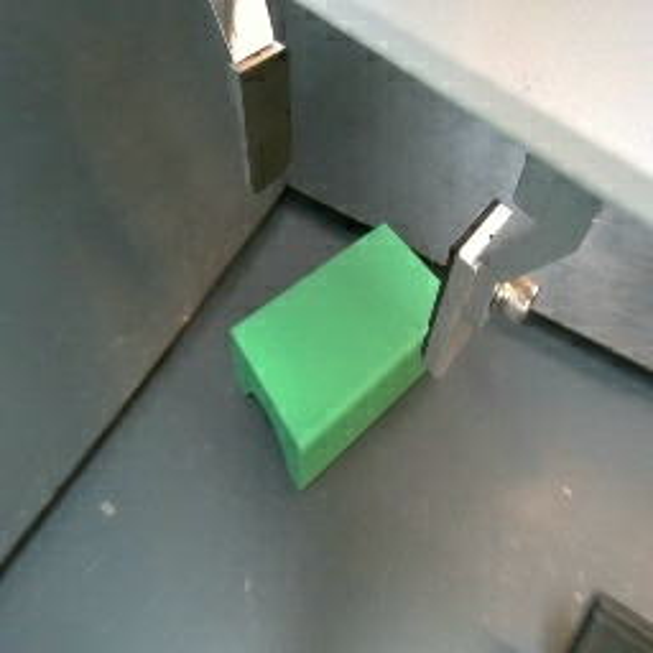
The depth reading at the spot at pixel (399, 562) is 17.6 cm.
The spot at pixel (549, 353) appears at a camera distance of 23.5 cm.
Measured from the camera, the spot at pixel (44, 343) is 17.6 cm away.
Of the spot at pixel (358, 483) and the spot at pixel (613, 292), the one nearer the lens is the spot at pixel (358, 483).
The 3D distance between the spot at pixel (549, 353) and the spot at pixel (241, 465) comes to 18.3 cm.
